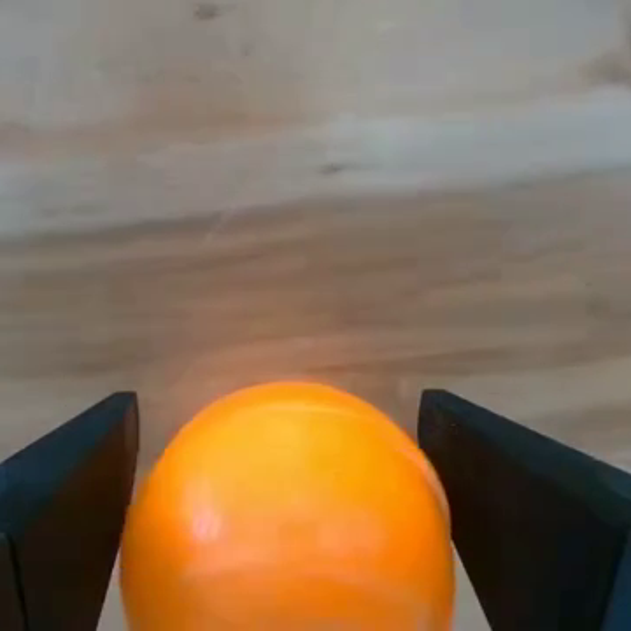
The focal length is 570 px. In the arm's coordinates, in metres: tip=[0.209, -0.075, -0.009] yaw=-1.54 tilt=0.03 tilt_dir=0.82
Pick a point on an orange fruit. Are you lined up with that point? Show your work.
Orange fruit: pixel (286, 510)
Where the gripper would land: (286, 415)
Error right in the picture: about -0.002 m
Error up in the picture: about 0.006 m (as if seen from straight overhead; perspective puts the point's pixel below the landing spot)
Picture right, in the arm's axes = (cos(yaw), sin(yaw)) = (cos(-1.54), sin(-1.54)) = (0.031, -1.000)
Picture up, in the arm's axes = (-sin(yaw), cos(yaw)) = (1.000, 0.031)
Move = error right * picture right + error up * picture up = -0.002 * (0.031, -1.000) + 0.006 * (1.000, 0.031) = (0.006, 0.002) m
Target = tip + move = (0.209, -0.075) + (0.006, 0.002) = (0.215, -0.073) m
Length of the move = sqrt(0.006^2 + 0.002^2) = 0.006 m
Lined up (within 0.02 m)? 0.006 < 0.02, so yes
